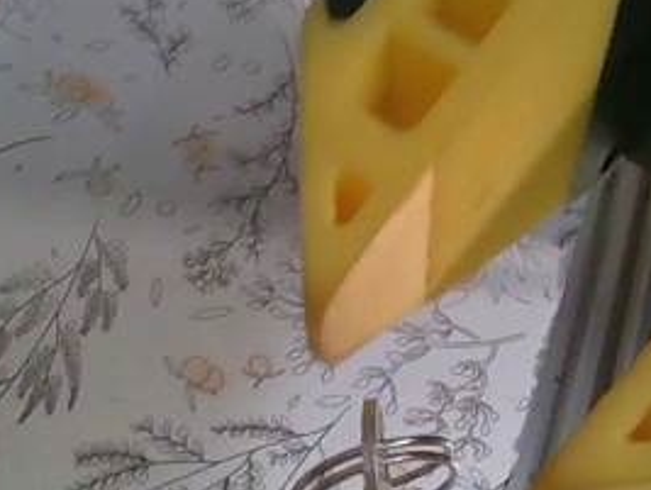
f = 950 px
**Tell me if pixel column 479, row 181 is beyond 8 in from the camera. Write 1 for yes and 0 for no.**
0

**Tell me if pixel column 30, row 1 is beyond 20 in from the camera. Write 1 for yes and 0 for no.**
0

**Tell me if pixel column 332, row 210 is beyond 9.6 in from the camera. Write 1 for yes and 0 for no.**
0

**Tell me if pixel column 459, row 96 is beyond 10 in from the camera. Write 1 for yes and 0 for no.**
0

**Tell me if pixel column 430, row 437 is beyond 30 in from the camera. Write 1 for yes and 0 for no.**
0

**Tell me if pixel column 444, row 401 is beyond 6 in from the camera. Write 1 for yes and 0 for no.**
1

